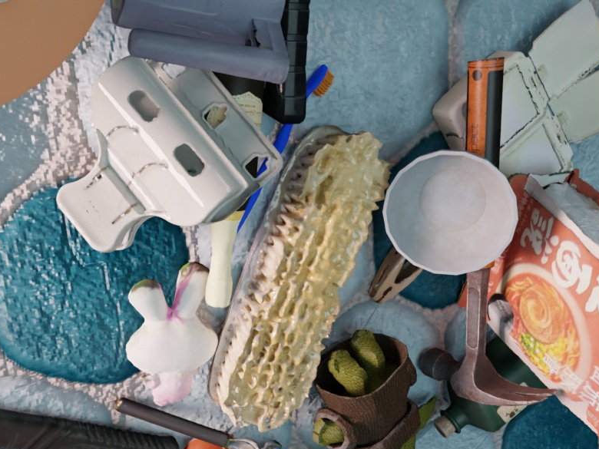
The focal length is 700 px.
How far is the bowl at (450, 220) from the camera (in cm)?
58.2
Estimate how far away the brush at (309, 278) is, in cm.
60.1
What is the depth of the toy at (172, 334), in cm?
58.1
